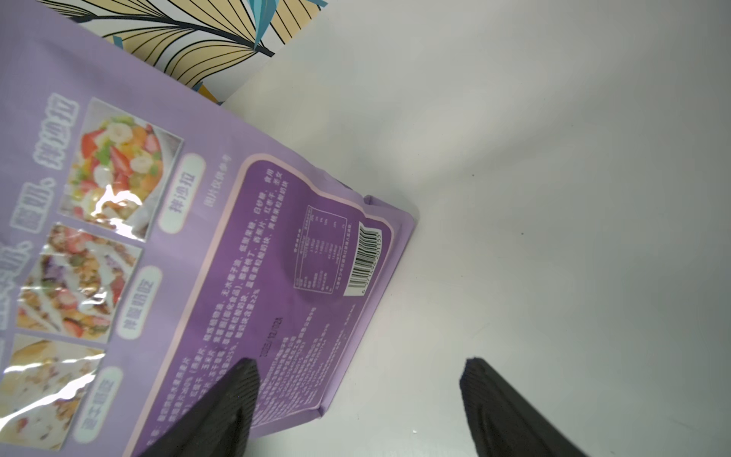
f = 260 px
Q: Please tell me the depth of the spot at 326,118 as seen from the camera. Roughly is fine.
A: 285 mm.
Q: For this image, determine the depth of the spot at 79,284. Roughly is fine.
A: 95 mm.
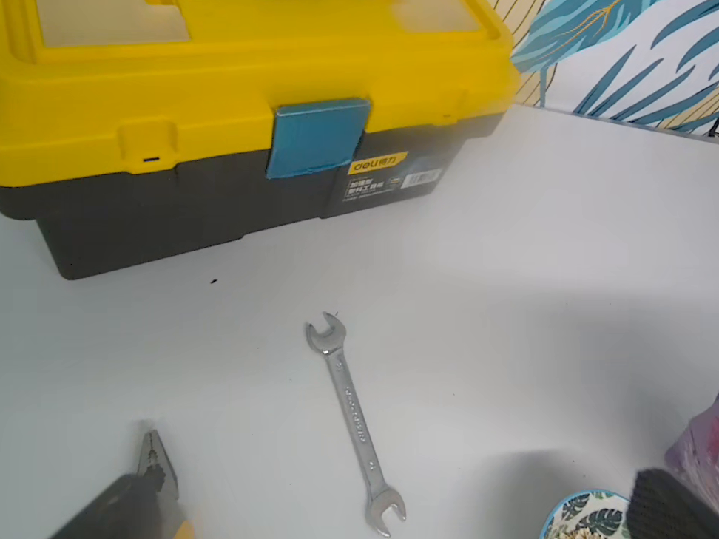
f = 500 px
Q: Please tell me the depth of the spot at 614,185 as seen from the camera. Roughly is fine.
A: 604 mm.
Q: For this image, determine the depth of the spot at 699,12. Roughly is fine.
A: 566 mm.
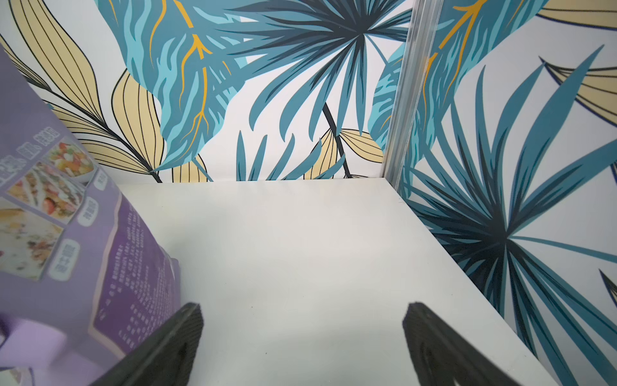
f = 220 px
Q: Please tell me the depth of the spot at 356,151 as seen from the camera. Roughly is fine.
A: 516 mm.
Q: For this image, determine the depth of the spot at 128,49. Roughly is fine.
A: 381 mm.
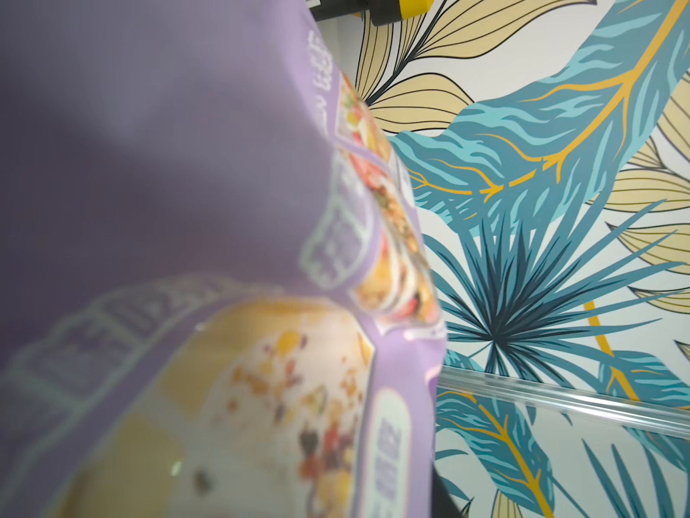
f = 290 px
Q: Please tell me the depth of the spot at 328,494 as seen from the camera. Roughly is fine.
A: 63 mm.
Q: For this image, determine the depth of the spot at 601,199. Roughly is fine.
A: 452 mm.
